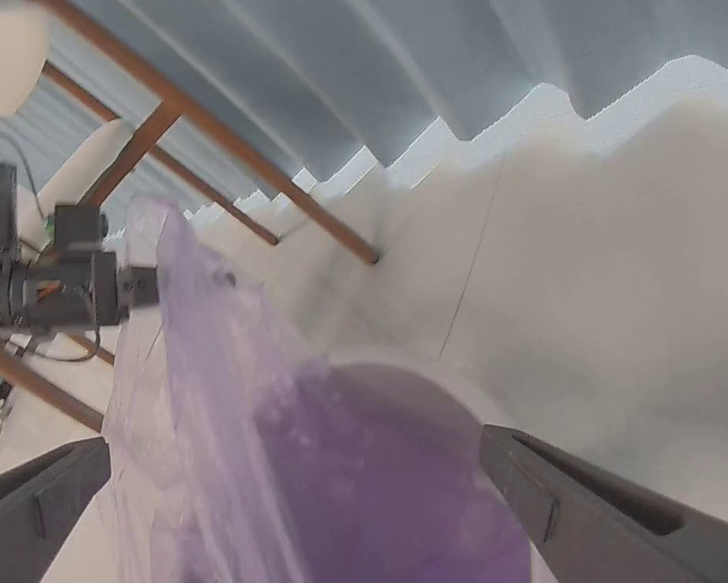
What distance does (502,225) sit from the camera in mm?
513

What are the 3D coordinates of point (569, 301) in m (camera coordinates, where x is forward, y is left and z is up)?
(0.407, -0.216, -0.014)

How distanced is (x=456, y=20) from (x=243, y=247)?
29.29 inches

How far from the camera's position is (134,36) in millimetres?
632

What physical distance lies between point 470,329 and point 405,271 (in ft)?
0.501

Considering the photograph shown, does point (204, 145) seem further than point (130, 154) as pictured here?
Yes

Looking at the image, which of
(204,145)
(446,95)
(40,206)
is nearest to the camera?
(40,206)

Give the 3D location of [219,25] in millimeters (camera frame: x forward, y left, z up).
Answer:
(576, 240, 461)

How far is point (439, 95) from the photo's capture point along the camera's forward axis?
53.4 centimetres

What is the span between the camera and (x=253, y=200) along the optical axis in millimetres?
1028

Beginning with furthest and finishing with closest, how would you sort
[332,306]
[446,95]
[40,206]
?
1. [332,306]
2. [446,95]
3. [40,206]

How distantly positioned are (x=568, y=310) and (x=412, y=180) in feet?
1.231

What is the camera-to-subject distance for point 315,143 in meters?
0.777

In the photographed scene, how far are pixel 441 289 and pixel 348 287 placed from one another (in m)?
0.175

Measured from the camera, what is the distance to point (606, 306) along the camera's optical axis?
0.379 m

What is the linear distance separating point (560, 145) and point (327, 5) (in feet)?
1.283

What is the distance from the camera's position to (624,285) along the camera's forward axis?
37.5 cm

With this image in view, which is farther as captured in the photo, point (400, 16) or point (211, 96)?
point (211, 96)

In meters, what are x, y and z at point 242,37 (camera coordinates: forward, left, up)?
(0.600, 0.204, 0.444)

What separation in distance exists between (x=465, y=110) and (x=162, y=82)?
42.4 centimetres

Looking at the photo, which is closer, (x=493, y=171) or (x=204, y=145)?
(x=493, y=171)

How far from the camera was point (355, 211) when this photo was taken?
2.481 feet

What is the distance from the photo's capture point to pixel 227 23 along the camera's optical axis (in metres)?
0.576
